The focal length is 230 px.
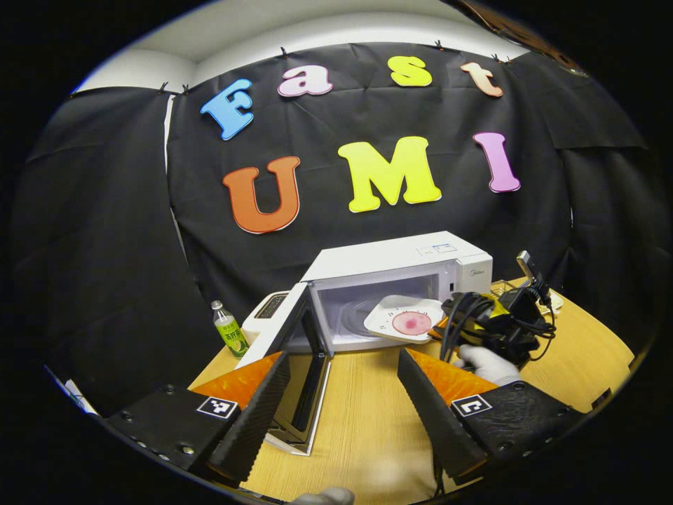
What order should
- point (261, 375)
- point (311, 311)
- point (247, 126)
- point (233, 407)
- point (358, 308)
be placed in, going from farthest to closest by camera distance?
point (247, 126) → point (358, 308) → point (311, 311) → point (261, 375) → point (233, 407)

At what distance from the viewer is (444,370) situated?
0.102 metres

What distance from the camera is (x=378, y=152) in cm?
70.2

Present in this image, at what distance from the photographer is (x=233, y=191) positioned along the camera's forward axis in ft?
2.380

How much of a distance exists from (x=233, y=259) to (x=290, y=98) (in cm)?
73.4

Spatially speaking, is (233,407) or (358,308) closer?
(233,407)

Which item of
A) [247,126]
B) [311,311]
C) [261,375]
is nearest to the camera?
[261,375]

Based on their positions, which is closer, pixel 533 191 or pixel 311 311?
pixel 311 311

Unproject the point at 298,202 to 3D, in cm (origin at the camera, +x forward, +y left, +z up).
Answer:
(73.8, 13.1, 19.4)

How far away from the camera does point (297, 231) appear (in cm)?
75.7

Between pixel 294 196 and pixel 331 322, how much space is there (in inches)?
18.98

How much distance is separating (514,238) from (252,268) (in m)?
1.024

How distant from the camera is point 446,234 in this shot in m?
0.573

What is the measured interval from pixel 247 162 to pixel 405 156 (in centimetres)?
56.7

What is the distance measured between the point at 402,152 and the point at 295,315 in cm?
68.8

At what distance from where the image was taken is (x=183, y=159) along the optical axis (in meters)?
0.683

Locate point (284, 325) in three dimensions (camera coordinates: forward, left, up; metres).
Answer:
(0.299, 0.076, -0.117)

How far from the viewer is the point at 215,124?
0.668 metres

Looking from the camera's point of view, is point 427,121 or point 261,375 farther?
point 427,121

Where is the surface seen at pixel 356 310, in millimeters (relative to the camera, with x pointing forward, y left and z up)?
(597, -54, -181)

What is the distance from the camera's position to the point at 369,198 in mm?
737

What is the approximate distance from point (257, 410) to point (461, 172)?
2.873 ft

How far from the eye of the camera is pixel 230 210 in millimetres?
738
